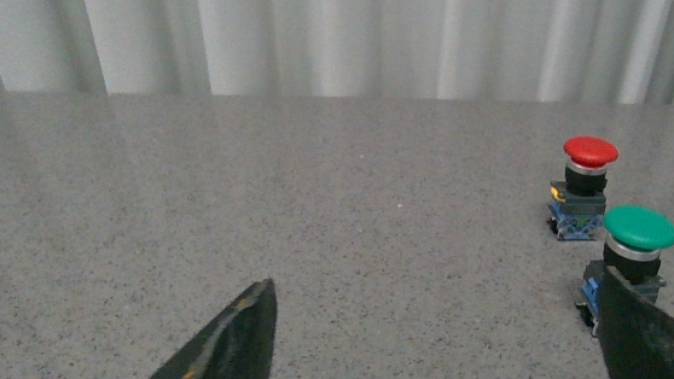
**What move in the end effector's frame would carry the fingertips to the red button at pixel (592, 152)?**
right by 14.2 centimetres / down by 8.1 centimetres / forward by 23.6 centimetres

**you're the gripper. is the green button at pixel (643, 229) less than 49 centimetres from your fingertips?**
yes

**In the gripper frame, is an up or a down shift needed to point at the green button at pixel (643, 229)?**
down

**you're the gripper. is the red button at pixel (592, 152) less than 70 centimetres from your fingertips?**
yes

